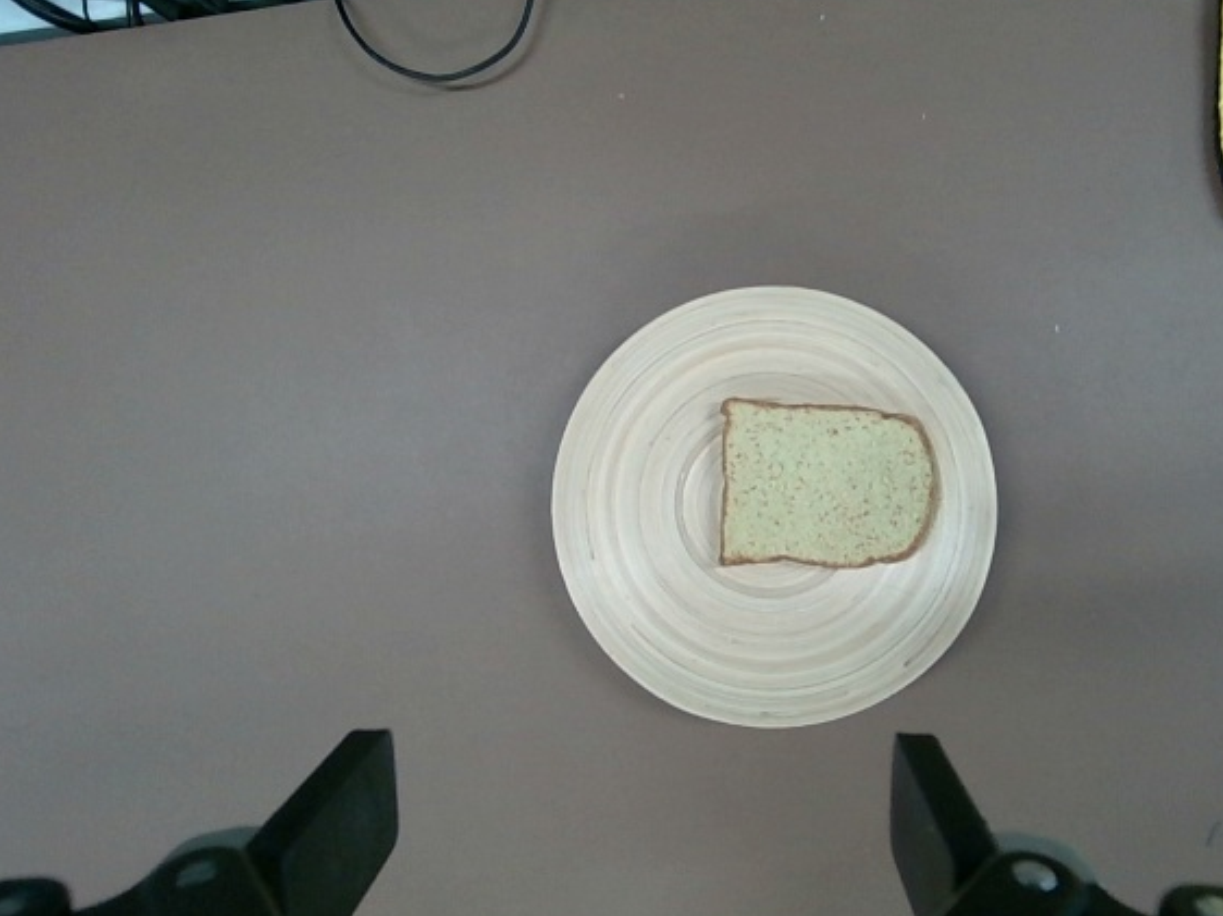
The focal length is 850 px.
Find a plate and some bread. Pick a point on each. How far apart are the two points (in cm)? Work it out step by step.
Plate: at (769, 645), depth ≈ 59.7 cm
Bread: at (828, 486), depth ≈ 57.9 cm
Offset across the image ≈ 11.9 cm
Depth offset = 59.7 - 57.9 = 1.8 cm
Straight-line distance = √(offset across the image² + depth offset²) = √(11.9² + 1.8²) = 12.0 cm
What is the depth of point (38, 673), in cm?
64.4
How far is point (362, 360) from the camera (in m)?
0.630
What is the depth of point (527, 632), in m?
0.628
